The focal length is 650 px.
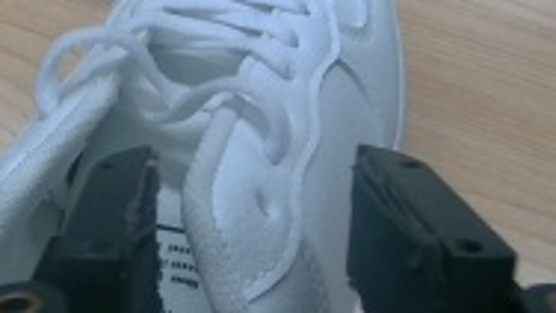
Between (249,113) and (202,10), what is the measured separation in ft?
0.139

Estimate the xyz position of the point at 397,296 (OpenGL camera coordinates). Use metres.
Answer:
(0.015, -0.018, -0.086)

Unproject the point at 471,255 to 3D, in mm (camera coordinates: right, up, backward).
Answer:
(22, -11, -76)

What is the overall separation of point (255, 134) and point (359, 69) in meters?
0.047

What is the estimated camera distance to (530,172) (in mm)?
238

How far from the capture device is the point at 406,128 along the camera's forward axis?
247mm

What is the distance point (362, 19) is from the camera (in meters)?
0.182

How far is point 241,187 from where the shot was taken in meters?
0.124

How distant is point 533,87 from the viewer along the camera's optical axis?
256 millimetres

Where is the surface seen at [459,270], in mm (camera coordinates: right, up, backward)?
(20, -13, -75)

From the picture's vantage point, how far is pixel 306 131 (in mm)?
149

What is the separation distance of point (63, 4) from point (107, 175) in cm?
20.4

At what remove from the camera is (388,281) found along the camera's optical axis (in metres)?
0.088

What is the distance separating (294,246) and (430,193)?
0.044 metres

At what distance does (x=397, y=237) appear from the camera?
3.36 inches

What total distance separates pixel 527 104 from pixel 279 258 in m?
0.161

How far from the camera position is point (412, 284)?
3.23 inches
